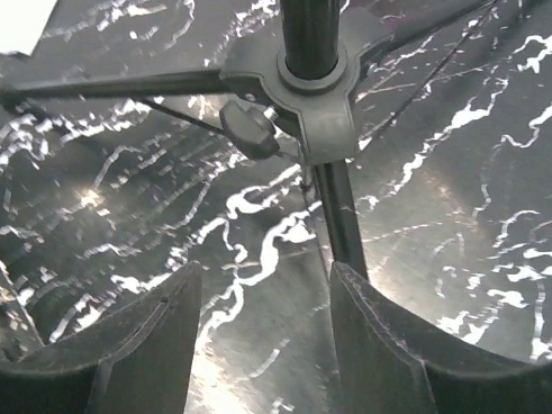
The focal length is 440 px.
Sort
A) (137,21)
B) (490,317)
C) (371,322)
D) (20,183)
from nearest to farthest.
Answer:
1. (371,322)
2. (490,317)
3. (20,183)
4. (137,21)

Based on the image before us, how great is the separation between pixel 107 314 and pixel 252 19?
27.0 centimetres

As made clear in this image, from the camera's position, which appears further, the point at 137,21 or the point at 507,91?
the point at 137,21

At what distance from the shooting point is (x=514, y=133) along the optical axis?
331 mm

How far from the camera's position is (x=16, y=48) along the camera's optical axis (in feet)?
1.309

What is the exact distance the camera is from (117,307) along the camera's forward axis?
0.322 metres

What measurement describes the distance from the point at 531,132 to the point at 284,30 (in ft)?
0.850

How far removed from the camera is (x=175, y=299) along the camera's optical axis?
0.358ft

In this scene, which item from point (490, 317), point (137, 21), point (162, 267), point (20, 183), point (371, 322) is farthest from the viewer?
point (137, 21)

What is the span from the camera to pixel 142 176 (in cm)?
35.1

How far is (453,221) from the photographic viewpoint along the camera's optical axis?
316mm

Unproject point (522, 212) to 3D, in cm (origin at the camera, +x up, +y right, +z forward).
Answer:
(-0.4, 17.5, 31.3)

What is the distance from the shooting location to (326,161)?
0.163 meters

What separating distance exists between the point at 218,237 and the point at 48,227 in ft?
0.456

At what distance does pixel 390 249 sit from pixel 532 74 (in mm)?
179

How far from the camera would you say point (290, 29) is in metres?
0.147

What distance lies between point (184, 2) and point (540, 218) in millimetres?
340

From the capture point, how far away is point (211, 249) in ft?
1.075

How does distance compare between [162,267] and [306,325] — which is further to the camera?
[162,267]

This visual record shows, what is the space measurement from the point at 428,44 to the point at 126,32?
261 mm

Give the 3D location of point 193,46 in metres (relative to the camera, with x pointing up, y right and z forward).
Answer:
(0.138, -0.071, 0.382)

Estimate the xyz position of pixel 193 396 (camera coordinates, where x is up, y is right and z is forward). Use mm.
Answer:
(-130, -56, 298)

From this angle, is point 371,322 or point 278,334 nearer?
point 371,322
